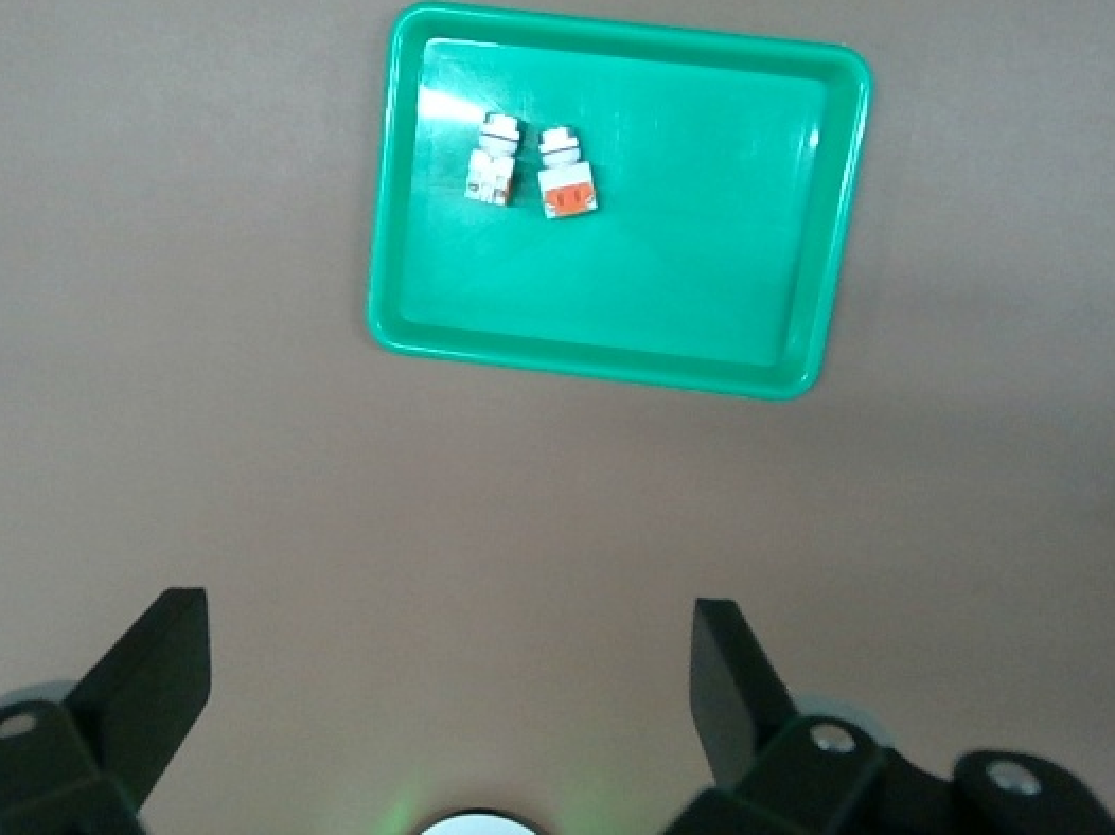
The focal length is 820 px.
the table at (x=450, y=668) distance from viewpoint (centimetres) = 68.8
width across the tray at (x=709, y=242) (centimetres) = 33.6
the tray at (x=709, y=242) distance from lens (centimetres) = 61.0
the tray at (x=709, y=242) distance from the table at (x=450, y=668) (centimetres) = 40.8
